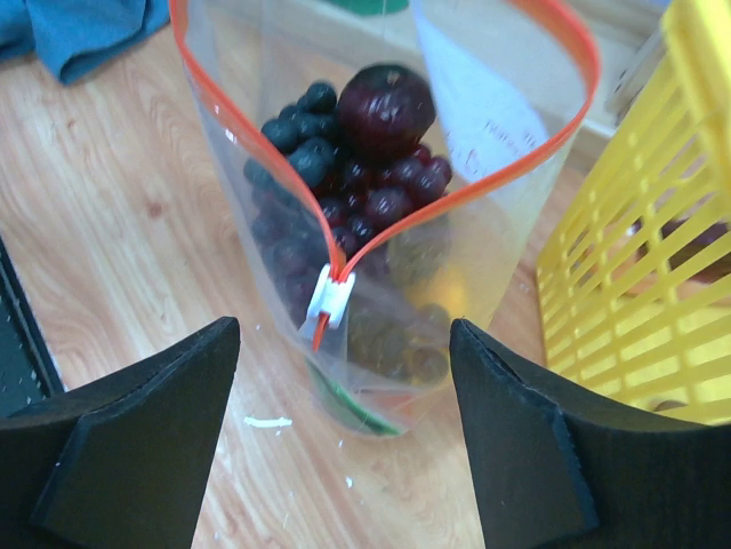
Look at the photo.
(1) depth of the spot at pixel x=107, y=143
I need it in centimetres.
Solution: 40.9 centimetres from the camera.
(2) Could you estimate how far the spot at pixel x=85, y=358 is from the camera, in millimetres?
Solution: 326 millimetres or so.
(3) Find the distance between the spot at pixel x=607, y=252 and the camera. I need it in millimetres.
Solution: Around 271 millimetres.
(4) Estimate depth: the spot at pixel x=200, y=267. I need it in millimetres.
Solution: Its depth is about 367 millimetres.
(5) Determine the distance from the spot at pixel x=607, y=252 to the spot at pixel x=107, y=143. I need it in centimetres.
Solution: The distance is about 42.4 centimetres.
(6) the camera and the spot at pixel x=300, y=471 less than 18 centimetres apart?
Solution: No.
